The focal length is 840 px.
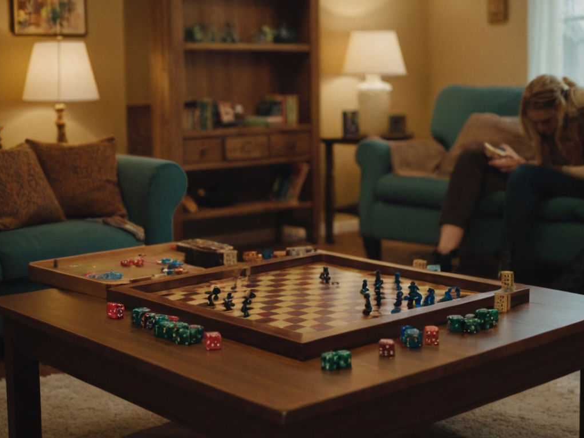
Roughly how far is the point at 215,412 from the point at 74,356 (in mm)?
501

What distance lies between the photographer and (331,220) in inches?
199

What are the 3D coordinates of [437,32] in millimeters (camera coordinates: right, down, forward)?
(1003, -1291, 5771)

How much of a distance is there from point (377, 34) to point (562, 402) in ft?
10.3

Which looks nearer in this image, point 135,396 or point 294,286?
point 135,396

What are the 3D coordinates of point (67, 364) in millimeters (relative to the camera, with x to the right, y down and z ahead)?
(-481, 310, 1807)

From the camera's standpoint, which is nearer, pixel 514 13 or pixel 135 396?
pixel 135 396

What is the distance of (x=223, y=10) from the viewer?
4825 millimetres

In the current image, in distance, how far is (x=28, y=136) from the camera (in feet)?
13.8

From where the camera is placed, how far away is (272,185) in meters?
5.18

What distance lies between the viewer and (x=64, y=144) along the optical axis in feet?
11.5

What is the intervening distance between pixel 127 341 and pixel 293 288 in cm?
53

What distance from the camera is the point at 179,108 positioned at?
4.35 m

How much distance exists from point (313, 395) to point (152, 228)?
2077mm

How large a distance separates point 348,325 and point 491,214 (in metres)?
2.41

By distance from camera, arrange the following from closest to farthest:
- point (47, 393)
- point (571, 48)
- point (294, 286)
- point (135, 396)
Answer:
point (135, 396)
point (294, 286)
point (47, 393)
point (571, 48)

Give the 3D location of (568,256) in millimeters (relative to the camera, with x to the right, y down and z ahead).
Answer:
(1202, 162, 3610)

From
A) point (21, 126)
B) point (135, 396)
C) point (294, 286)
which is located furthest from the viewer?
point (21, 126)

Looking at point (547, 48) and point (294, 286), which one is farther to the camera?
point (547, 48)

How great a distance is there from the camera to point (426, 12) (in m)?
5.80

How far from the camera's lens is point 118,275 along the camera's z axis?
2.19 m

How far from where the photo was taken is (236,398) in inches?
51.4

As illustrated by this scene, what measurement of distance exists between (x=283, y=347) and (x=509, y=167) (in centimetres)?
250
